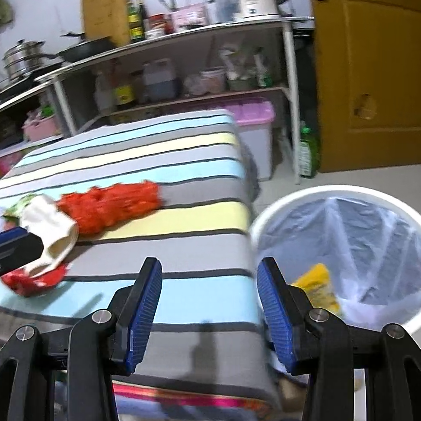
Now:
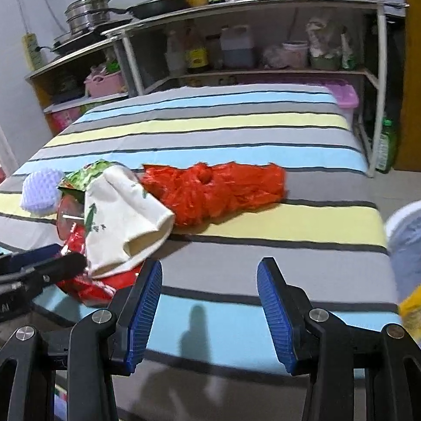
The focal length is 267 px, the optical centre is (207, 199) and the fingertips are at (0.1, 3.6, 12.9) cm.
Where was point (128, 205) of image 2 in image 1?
[49, 222]
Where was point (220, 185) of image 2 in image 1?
[109, 201]
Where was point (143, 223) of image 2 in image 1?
[58, 233]
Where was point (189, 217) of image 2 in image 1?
[89, 226]
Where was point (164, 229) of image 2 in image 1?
[71, 235]
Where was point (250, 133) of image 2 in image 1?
[148, 160]
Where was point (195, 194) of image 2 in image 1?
[91, 209]
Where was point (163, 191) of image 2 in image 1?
[70, 210]
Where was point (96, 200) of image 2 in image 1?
[28, 222]
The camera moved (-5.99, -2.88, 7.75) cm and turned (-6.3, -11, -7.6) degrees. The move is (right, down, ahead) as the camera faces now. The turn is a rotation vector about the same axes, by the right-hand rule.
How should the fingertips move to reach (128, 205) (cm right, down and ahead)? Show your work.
Match in image 1: (49, 222)
Lens distortion: noticeable, but triangulation still works here
Without the rotation = (49, 222) rotated by (6.3, 11, 7.6) degrees = (112, 176)
Shift in y = 176 - 205 = -29 px
Pixels from centre = 176 - 199 = -23 px
Depth = (focal length · move down - pixels from centre · move ahead) / shift = (267 · (-2.88) - (-23) · 7.75) / (-29) = (-768.96 - (-178.25)) / (-29) = -590.71 / (-29) = 20.4 cm
Right of the camera ≈ -6.2 cm
Down from the camera ≈ 0.5 cm
From the fingertips = (right, down, depth) - fingertips = (-6.2, 0.5, 20.4) - (0.1, 3.6, 12.9) = (-6.3, -3.1, 7.5) cm
Between the fingers? no
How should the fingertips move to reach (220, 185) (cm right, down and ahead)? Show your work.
Match in image 1: (109, 201)
Lens distortion: too large to triangulate
Depth ≈ 20.9 cm
Right of the camera = (x - centre x) · depth / focal length = (220 - 207) · 20.9 / 267 = 1.0 cm
Down from the camera = (y - centre y) · depth / focal length = (185 - 199) · 20.9 / 267 = -1.1 cm
From the fingertips = (right, down, depth) - fingertips = (1.0, -1.1, 20.9) - (0.1, 3.6, 12.9) = (0.9, -4.7, 8.0) cm
Between the fingers? no
